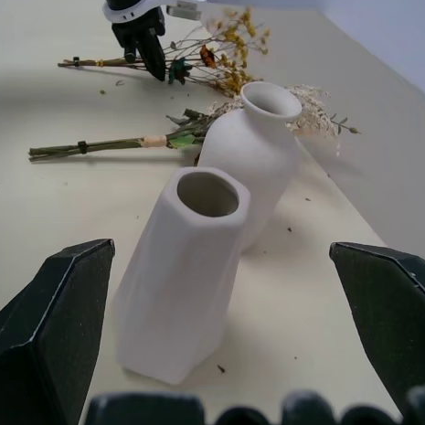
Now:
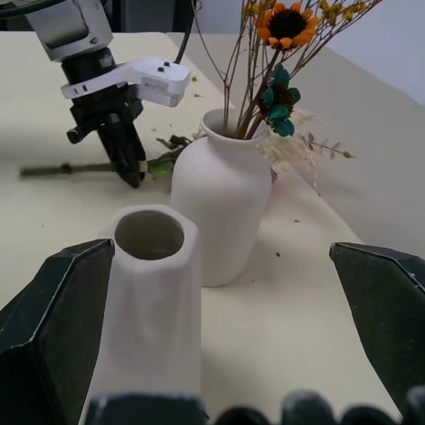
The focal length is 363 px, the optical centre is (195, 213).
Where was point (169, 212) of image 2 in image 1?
[222, 175]
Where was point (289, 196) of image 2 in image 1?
[301, 174]
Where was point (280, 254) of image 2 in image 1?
[291, 230]
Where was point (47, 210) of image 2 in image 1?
[70, 168]
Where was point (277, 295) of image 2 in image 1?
[288, 267]
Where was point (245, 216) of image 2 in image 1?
[271, 188]
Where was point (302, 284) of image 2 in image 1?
[310, 258]
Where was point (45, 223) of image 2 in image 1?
[68, 181]
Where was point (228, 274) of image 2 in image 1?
[245, 243]
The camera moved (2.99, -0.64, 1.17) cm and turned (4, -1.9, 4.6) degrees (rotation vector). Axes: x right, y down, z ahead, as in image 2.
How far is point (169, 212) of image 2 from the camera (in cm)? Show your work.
Match in image 1: (222, 175)
Lens distortion: small
Without the rotation = (222, 175) rotated by (-4, 1.9, -4.6) degrees = (232, 198)
Disparity in x = 232 - 169 = 63 px
Pixels from centre = 232 - 195 = 37 px
Depth = (focal length × move right - pixels from centre × move ahead) / disparity = (363 × 2.99 - 37 × 1.17) / 63 = (1085.37 - 43.29) / 63 = 1042.08 / 63 = 16.5 cm
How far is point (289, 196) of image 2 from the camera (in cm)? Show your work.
Match in image 1: (301, 174)
Lens distortion: small
Without the rotation = (301, 174) rotated by (-4, 1.9, -4.6) degrees = (311, 190)
Disparity in x = 311 - 289 = 22 px
Pixels from centre = 311 - 195 = 116 px
Depth = (focal length × move right - pixels from centre × move ahead) / disparity = (363 × 2.99 - 116 × 1.17) / 22 = (1085.37 - 135.72) / 22 = 949.65 / 22 = 43.2 cm
